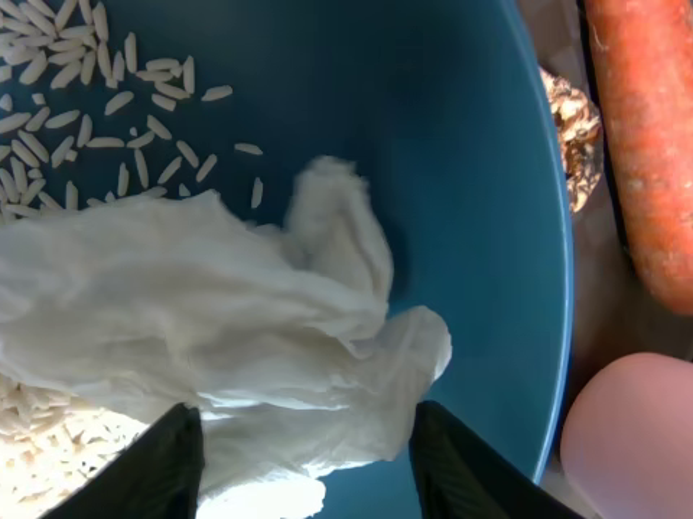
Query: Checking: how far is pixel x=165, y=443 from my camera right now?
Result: Estimated at 2.8 in.
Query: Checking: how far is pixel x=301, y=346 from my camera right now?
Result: Estimated at 3.7 in.
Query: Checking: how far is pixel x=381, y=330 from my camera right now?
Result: Estimated at 3.7 in.
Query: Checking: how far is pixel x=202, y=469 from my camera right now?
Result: Estimated at 3.6 in.
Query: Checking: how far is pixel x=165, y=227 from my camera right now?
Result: Estimated at 3.6 in.
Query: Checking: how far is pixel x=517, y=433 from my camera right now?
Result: Estimated at 3.7 in.
